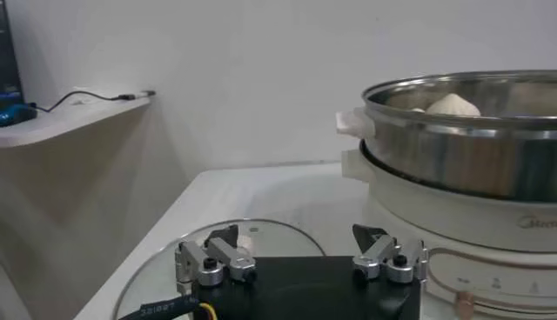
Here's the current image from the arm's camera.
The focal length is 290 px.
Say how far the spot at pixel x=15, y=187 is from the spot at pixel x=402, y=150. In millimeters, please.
About 1034 mm.
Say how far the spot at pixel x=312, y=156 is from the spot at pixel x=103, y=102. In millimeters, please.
About 497 mm.
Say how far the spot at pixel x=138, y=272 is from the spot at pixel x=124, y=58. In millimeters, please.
About 506 mm.
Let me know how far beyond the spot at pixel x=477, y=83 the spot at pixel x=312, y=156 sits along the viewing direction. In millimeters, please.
About 295 mm.
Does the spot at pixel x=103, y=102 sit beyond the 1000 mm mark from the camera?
No.
